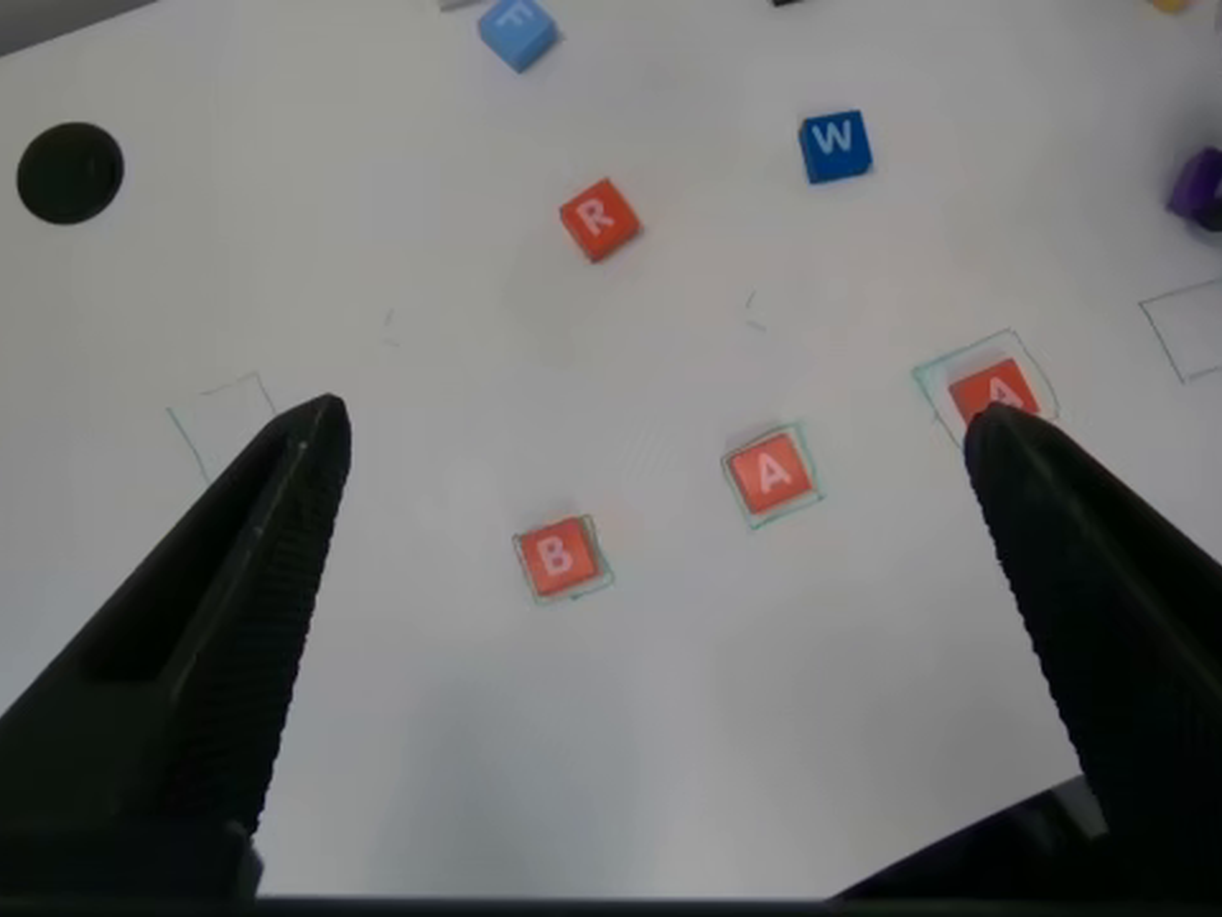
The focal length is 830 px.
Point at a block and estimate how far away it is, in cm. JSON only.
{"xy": [838, 154], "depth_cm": 41.6}
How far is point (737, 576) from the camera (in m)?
0.401
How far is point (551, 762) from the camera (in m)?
0.390
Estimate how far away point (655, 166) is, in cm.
43.3
